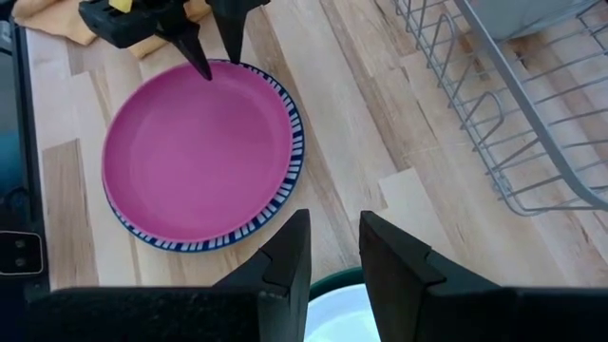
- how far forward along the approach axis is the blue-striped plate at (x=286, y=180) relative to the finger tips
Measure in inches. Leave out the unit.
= 7.3
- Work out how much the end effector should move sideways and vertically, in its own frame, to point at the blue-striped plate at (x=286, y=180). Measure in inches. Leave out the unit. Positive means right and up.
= -1.3, -2.4
